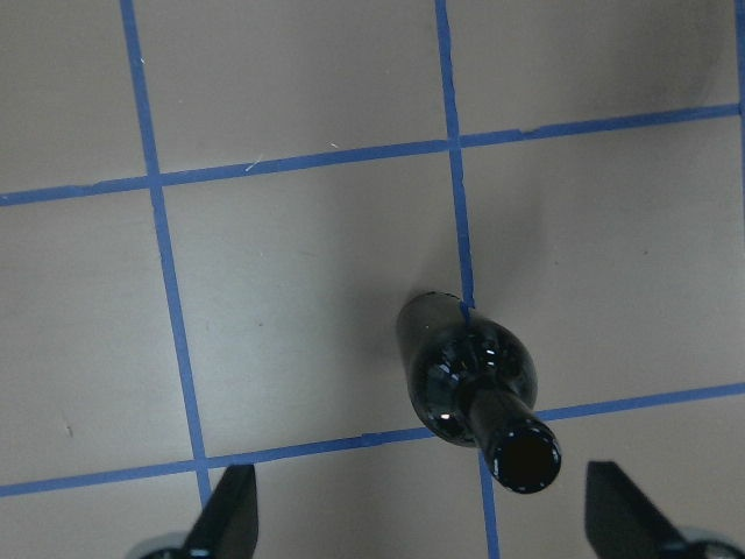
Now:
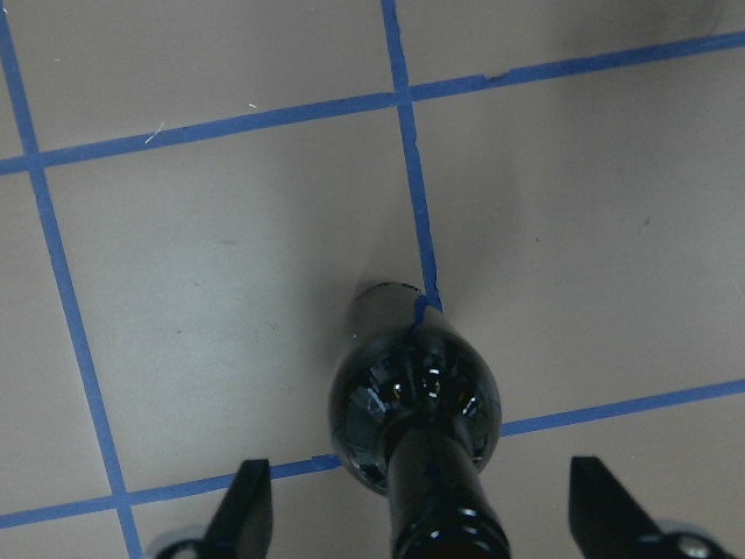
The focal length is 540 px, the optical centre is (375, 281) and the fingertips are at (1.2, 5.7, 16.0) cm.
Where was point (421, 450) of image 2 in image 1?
[491, 399]
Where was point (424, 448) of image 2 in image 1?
[492, 398]
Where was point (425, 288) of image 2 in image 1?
[464, 298]
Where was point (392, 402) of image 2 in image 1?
[462, 372]
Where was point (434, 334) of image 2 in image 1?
[488, 326]
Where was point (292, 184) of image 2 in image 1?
[361, 209]
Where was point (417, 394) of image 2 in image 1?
[479, 366]
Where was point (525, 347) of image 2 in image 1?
[547, 348]
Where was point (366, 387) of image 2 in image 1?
[439, 364]
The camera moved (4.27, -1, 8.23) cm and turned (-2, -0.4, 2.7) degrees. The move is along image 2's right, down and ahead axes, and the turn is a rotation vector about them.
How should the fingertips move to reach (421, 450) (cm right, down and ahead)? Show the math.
Match in image 1: (491, 399)
Lens distortion: small
With the camera's turn undone = (491, 399) rotated by (2, 0.4, -2.7) degrees = (499, 374)
Disparity in x = 499 − 421 = 78 px
Pixels from centre = 499 − 375 = 124 px
Depth = (focal length × move right − pixels from centre × move ahead) ÷ disparity = (540 × 4.27 − 124 × 8.23) ÷ 78 = (2305.8 − 1020.52) ÷ 78 = 1285.28 ÷ 78 = 16.5 cm
Right of the camera = (x − centre x) × depth ÷ focal length = (421 − 375) × 16.5 ÷ 540 = 1.4 cm
Down from the camera = (y − centre y) × depth ÷ focal length = (450 − 281) × 16.5 ÷ 540 = 5.2 cm
From the fingertips = (right, down, depth) − fingertips = (1.4, 5.2, 16.5) − (1.2, 5.7, 16.0) = (0.2, -0.5, 0.5) cm
If I closed now, would that point be between the fingertips? maybe
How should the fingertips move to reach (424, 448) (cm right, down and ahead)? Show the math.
Match in image 1: (492, 398)
Lens distortion: small
With the camera's turn undone = (492, 398) rotated by (2, 0.4, -2.7) degrees = (500, 373)
Disparity in x = 500 − 424 = 76 px
Pixels from centre = 500 − 375 = 125 px
Depth = (focal length × move right − pixels from centre × move ahead) ÷ disparity = (540 × 4.27 − 125 × 8.23) ÷ 76 = (2305.8 − 1028.75) ÷ 76 = 1277.05 ÷ 76 = 16.8 cm
Right of the camera = (x − centre x) × depth ÷ focal length = (424 − 375) × 16.8 ÷ 540 = 1.5 cm
Down from the camera = (y − centre y) × depth ÷ focal length = (448 − 281) × 16.8 ÷ 540 = 5.2 cm
From the fingertips = (right, down, depth) − fingertips = (1.5, 5.2, 16.8) − (1.2, 5.7, 16.0) = (0.3, -0.5, 0.8) cm
If I closed now, would that point be between the fingertips? maybe
